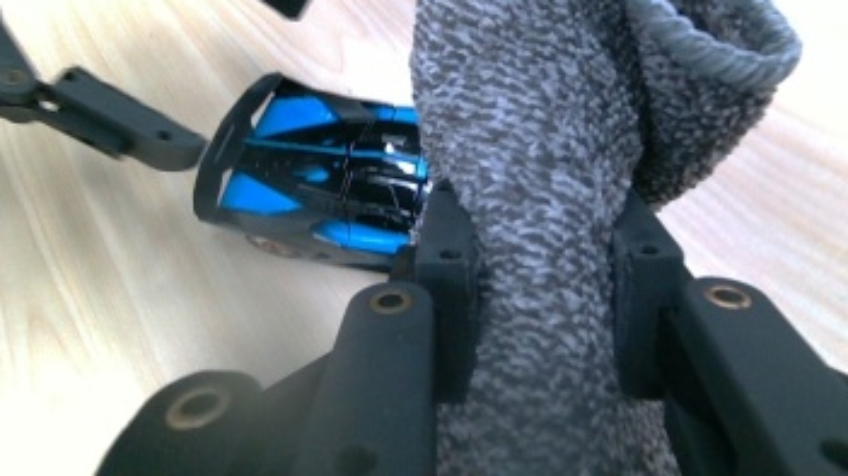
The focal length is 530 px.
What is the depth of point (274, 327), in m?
0.198
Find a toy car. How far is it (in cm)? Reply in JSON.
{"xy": [312, 180], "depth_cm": 18.9}
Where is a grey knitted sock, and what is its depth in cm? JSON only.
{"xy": [607, 49], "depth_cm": 8.6}
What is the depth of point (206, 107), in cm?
25.9
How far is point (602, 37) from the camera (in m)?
0.085
